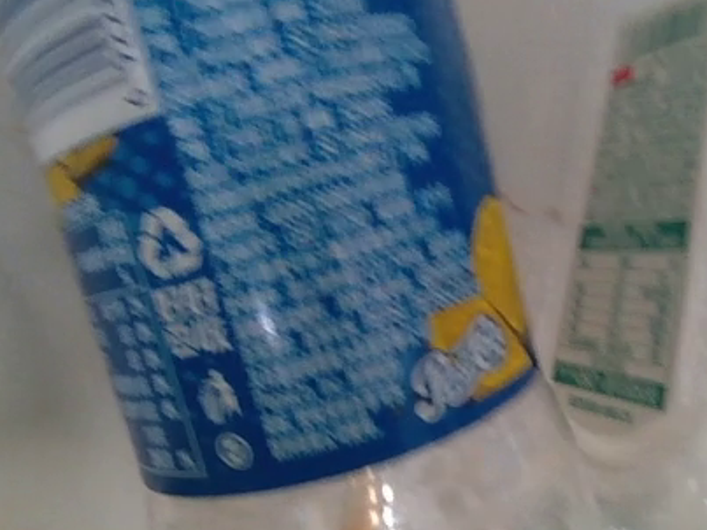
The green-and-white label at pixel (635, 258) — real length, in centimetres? 7.2cm
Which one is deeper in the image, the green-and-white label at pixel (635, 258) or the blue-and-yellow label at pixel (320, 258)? The green-and-white label
